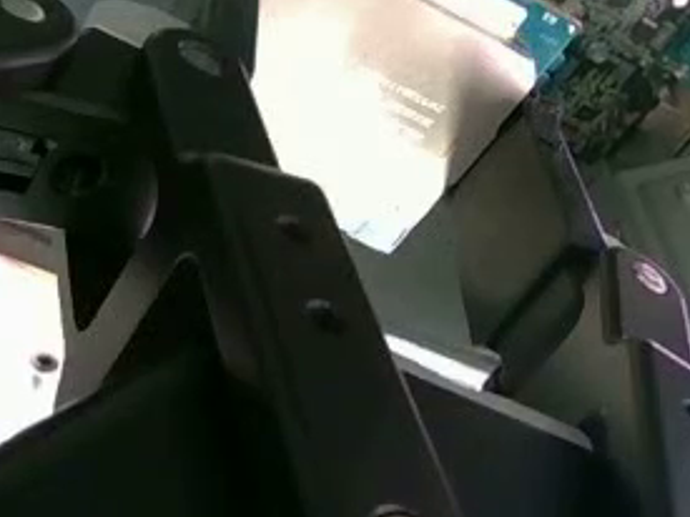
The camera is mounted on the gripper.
* **camera-to-spot at pixel 11,357 distance:** 420 millimeters.
* **the spot at pixel 217,1 depth beyond the spot at pixel 415,415:** 53 millimeters.
* **the spot at pixel 415,415 distance from the spot at pixel 139,58:** 55 millimeters.
* **the spot at pixel 11,357 ↔ the spot at pixel 53,445 distance:** 373 millimeters.
* **the spot at pixel 149,287 ↔ the spot at pixel 237,468 distance:** 26 millimeters.
